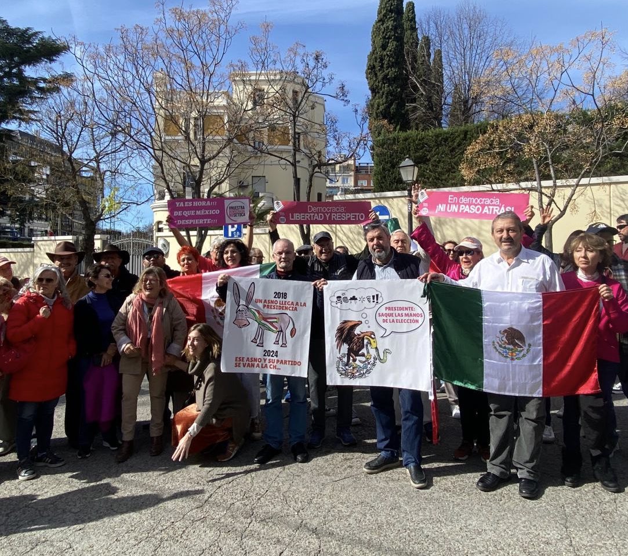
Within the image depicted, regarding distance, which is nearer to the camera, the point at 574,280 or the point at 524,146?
the point at 574,280

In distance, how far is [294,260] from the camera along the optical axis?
5.01 meters

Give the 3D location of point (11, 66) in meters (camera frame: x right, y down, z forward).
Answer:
(-16.21, -11.32, 26.50)

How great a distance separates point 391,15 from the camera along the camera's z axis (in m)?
26.9

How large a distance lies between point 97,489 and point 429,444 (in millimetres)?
2957

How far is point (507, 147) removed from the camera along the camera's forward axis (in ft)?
51.7

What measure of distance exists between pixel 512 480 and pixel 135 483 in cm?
303

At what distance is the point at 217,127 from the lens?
52.1 ft

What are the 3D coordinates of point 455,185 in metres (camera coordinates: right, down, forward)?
(5.43, -3.55, 19.00)

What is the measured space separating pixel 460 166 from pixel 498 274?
47.0 ft

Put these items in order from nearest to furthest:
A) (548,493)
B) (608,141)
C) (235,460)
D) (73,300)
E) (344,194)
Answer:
(548,493) < (235,460) < (73,300) < (608,141) < (344,194)

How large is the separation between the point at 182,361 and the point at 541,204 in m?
12.7

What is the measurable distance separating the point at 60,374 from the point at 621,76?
15090 millimetres

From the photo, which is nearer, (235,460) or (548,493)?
(548,493)

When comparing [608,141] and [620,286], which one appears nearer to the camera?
[620,286]

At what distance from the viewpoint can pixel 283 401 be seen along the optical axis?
6.55 m

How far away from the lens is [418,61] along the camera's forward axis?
90.3 feet

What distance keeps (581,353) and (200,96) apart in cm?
1423

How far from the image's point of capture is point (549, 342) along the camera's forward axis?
12.5ft

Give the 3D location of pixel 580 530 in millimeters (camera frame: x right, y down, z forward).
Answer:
(1701, 1606, 3154)

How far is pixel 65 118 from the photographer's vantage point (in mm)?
16422

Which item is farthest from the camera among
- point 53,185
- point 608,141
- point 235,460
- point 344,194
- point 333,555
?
point 344,194

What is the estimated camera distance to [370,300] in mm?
4246
